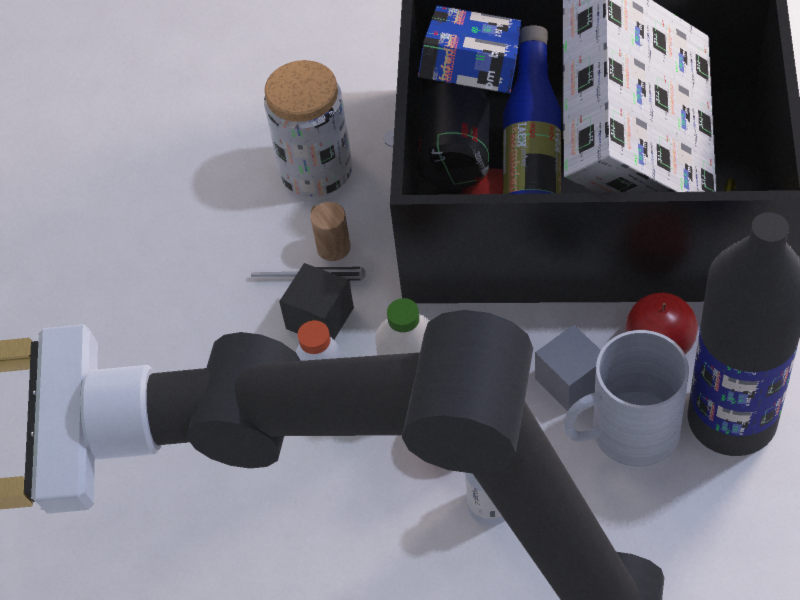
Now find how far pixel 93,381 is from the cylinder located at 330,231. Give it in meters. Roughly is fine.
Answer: ~0.5 meters
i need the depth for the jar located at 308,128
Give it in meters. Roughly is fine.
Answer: ~1.6 meters
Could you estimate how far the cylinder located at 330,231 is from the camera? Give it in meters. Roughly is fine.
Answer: ~1.6 meters
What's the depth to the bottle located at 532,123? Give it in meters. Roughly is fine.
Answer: ~1.6 meters
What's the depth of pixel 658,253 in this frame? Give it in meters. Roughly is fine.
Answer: ~1.6 meters
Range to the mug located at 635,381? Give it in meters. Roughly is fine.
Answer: ~1.5 meters
